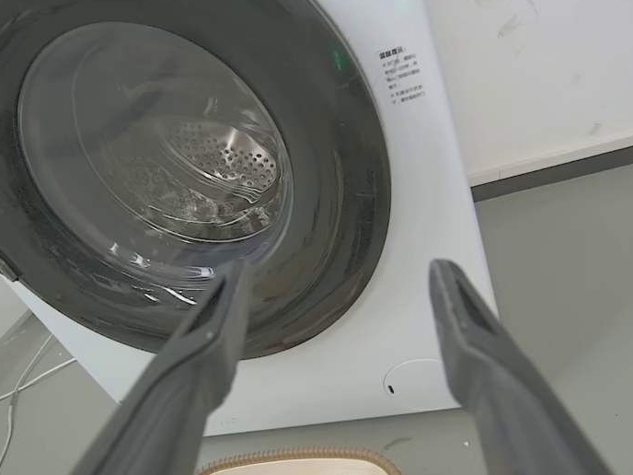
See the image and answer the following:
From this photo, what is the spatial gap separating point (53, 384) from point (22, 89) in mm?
943

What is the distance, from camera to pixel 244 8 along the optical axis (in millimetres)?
348

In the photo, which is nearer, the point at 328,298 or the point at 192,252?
the point at 328,298

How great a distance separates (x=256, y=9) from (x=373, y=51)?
101mm

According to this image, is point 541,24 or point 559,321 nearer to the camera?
point 559,321

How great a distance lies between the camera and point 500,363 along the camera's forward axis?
7.9cm

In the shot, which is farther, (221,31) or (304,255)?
(304,255)

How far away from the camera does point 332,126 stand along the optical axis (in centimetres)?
38.9

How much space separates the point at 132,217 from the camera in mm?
592

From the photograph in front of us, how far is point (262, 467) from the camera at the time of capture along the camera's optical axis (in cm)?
55.1

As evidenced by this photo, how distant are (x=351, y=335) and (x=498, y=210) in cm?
62.7

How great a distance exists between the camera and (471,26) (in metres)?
0.899

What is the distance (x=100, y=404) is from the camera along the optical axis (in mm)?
1009

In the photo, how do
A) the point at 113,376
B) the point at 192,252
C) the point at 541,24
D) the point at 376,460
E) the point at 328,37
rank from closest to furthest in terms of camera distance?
the point at 328,37, the point at 376,460, the point at 192,252, the point at 113,376, the point at 541,24

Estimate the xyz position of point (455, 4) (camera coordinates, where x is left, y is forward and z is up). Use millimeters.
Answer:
(-269, 881, 454)

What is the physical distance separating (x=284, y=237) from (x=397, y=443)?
0.379 metres

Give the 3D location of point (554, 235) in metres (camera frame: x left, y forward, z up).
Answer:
(-0.477, 0.899, 0.005)

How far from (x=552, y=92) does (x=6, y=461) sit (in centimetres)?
140.7

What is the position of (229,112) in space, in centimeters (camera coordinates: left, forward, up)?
(9.2, 48.2, 13.0)

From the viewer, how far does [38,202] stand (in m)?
0.535

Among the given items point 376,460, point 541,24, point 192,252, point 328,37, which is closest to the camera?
point 328,37

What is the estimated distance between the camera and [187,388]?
0.079m

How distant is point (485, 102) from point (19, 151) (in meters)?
0.855
